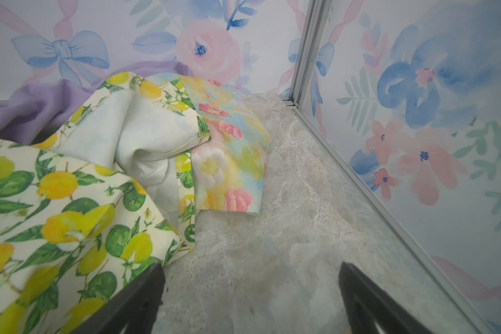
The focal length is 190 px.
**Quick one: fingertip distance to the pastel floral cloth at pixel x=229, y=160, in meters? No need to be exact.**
Approximately 0.13 m.

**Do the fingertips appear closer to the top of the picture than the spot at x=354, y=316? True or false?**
True.

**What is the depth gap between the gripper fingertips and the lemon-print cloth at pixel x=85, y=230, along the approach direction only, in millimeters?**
Approximately 33 mm.

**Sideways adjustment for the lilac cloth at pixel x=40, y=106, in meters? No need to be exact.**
0.24 m left.

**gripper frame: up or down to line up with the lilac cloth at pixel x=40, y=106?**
Up.

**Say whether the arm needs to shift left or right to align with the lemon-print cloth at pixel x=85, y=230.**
Left.

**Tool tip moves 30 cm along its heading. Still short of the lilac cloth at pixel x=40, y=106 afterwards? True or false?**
False.

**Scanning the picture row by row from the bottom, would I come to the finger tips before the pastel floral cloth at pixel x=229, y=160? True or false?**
True.

